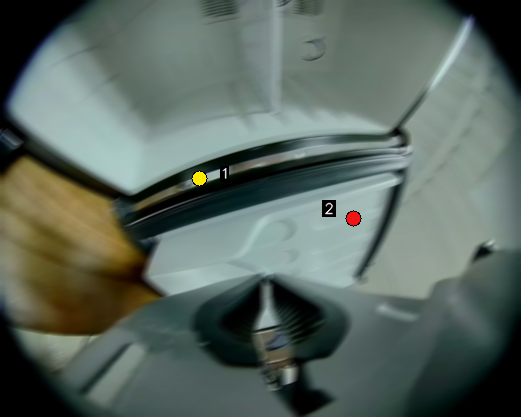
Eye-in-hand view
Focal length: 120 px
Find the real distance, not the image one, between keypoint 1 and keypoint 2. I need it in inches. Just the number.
9.3
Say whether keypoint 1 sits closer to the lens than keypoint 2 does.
yes
